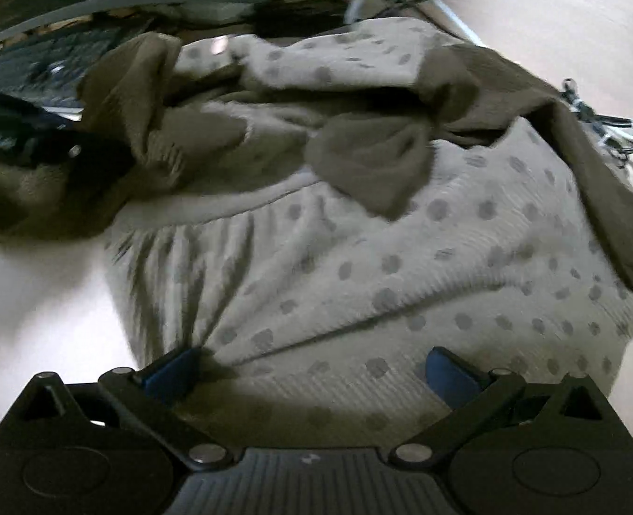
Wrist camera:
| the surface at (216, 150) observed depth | 16.4 centimetres |
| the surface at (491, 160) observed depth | 15.0 centimetres |
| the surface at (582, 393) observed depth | 6.7 centimetres |
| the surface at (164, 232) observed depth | 15.7 centimetres |
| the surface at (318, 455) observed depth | 5.7 centimetres |
